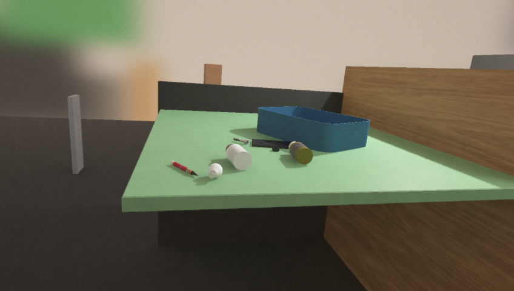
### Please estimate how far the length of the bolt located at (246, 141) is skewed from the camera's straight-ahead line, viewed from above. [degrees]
56

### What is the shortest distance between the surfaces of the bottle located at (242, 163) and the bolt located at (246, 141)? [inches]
5.9

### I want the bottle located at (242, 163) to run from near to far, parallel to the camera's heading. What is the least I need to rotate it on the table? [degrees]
21

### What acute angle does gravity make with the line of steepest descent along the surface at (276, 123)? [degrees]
0

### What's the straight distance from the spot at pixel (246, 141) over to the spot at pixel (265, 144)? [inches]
2.4

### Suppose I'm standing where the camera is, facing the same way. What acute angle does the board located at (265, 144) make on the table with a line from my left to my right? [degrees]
1

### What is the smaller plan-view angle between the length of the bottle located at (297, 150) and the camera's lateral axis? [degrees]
80

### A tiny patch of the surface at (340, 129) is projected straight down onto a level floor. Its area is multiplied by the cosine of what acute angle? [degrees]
90

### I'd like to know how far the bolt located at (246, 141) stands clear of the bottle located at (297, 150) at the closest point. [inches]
5.6

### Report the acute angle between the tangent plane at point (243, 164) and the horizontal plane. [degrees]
90

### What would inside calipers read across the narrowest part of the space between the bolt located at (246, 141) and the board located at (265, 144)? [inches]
0.5

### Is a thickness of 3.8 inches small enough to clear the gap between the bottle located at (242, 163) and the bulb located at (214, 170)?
no

